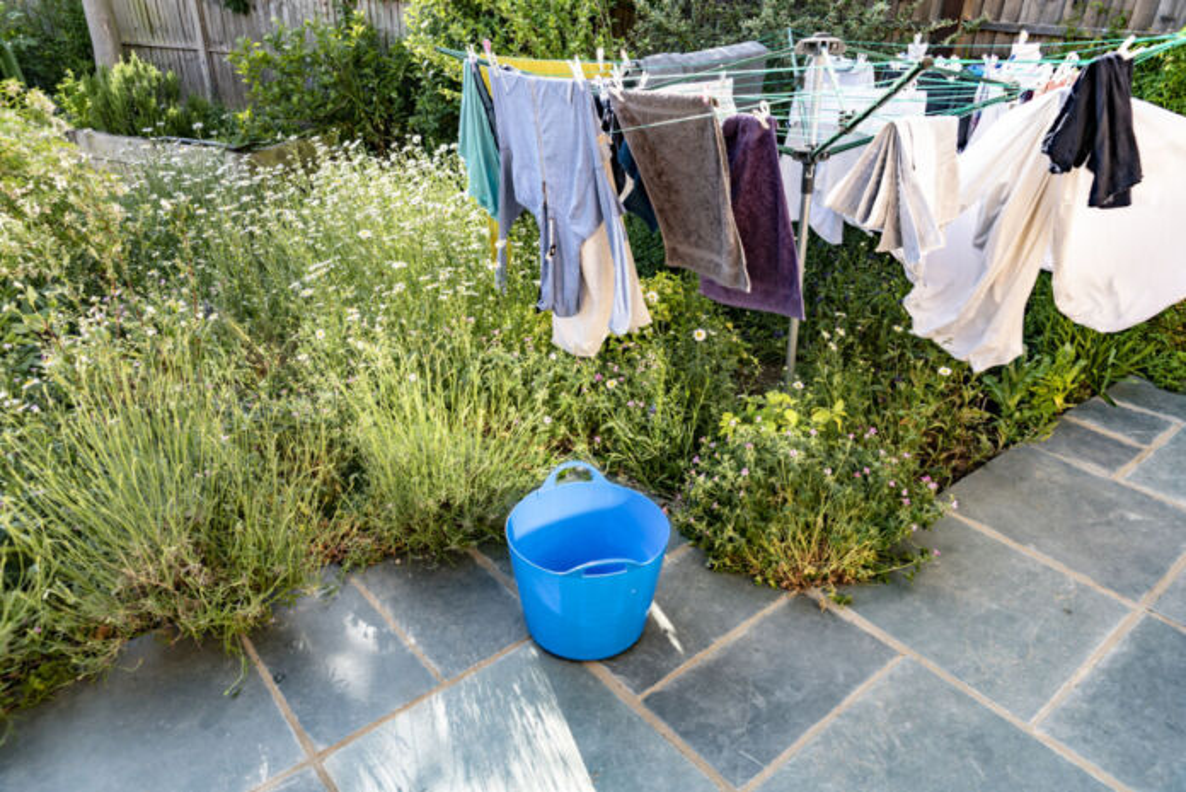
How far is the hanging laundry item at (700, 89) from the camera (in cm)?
282.4
